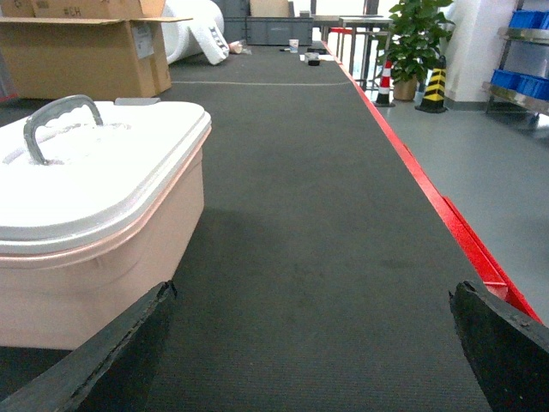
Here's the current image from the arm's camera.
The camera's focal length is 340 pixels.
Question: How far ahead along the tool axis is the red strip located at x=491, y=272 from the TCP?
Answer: Roughly 268 millimeters

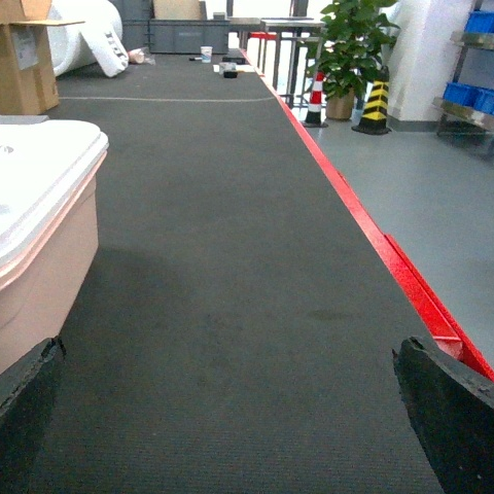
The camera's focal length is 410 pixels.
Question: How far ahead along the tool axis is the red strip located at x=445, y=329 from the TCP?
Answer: Roughly 263 millimeters

